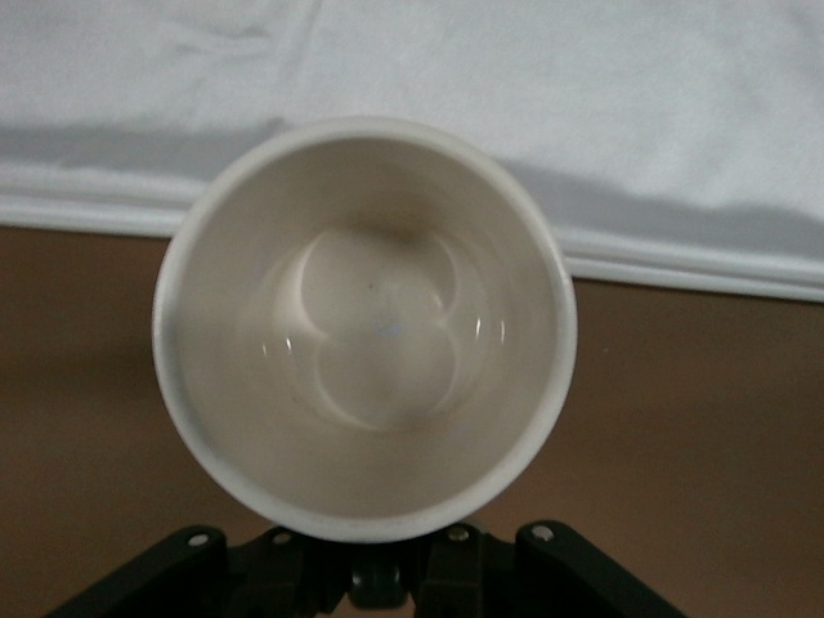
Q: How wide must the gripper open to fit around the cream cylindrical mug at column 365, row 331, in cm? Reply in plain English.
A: Edge to edge, the cream cylindrical mug at column 365, row 331 spans 9.3 centimetres.
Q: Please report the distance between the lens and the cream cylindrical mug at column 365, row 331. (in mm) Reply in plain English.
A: Seen from the camera, the cream cylindrical mug at column 365, row 331 lies at a depth of 183 millimetres.
